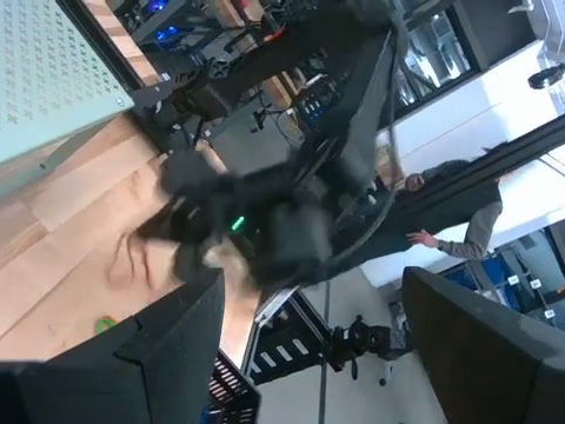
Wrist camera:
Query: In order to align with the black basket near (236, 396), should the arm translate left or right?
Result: left
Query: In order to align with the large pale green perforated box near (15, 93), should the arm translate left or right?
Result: left
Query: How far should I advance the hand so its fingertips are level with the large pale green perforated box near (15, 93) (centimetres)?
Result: ~19.2 cm
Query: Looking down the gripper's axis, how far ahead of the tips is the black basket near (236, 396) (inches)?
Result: ~11.2 in
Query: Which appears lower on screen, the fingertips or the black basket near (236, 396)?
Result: the black basket near (236, 396)
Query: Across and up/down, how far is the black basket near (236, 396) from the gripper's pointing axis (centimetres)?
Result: 7.3 cm left, 33.0 cm down
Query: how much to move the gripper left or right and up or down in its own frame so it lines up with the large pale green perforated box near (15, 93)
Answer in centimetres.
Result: 20.7 cm left, 4.5 cm up
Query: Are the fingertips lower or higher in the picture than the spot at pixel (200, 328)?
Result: higher
